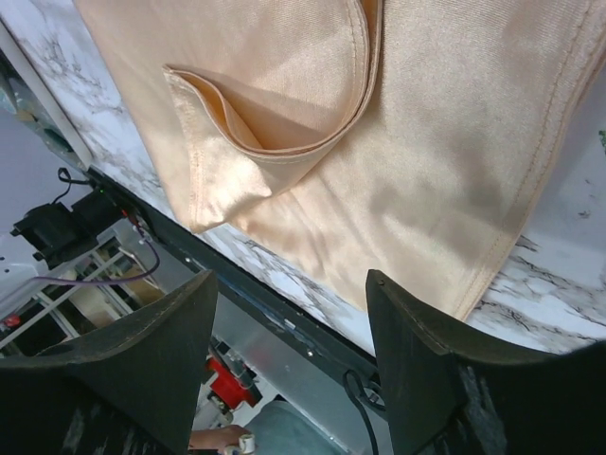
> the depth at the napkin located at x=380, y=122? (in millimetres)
I'd estimate 153 millimetres.
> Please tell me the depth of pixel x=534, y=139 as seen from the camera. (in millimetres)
116 millimetres, roughly.
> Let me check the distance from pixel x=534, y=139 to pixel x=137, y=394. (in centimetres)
Straight line: 13.1 centimetres.
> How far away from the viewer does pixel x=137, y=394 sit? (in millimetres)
Roughly 78 millimetres from the viewpoint.
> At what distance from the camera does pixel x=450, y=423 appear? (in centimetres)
6.4 centimetres, roughly.
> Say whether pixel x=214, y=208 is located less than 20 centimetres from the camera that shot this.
No
